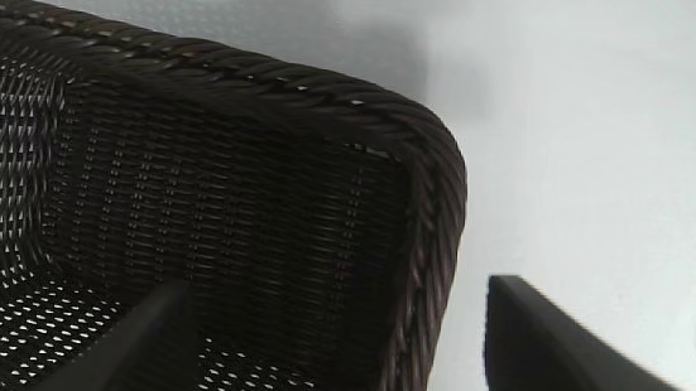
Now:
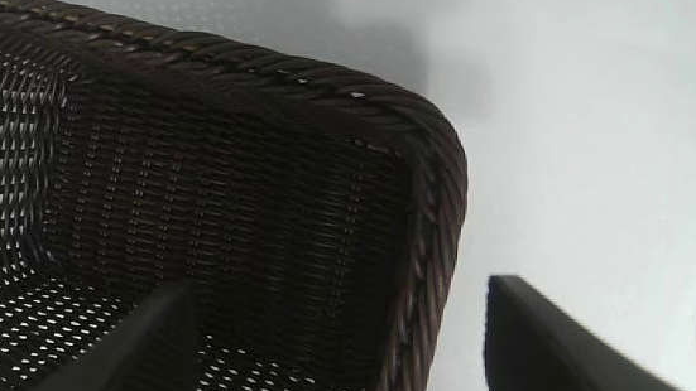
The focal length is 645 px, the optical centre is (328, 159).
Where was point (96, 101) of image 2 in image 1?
[95, 104]
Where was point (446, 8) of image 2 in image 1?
[446, 11]
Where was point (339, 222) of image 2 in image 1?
[338, 226]
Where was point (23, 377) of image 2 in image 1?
[22, 382]
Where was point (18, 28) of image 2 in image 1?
[15, 33]
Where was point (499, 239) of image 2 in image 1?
[499, 243]
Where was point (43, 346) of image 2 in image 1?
[42, 350]
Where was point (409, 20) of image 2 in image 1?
[409, 24]
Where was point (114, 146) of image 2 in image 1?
[112, 149]
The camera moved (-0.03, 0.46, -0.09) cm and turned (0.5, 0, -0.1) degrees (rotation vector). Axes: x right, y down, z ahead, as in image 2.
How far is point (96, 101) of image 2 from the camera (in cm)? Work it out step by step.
Match in image 1: (95, 104)
Lens distortion: small
Corrected for the turn = (95, 104) rotated by (-0.5, 0, 0.1) degrees = (95, 109)
Parallax in y = 109 - 101 = 8 px, too small to triangulate
Estimated depth ≈ 37.0 cm
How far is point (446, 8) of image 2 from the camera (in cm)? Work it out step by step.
Match in image 1: (446, 11)
Lens distortion: small
Corrected for the turn = (446, 11) rotated by (-0.5, 0, 0.1) degrees = (446, 17)
Parallax in y = 17 - 8 = 9 px, too small to triangulate
Estimated depth ≈ 30.8 cm
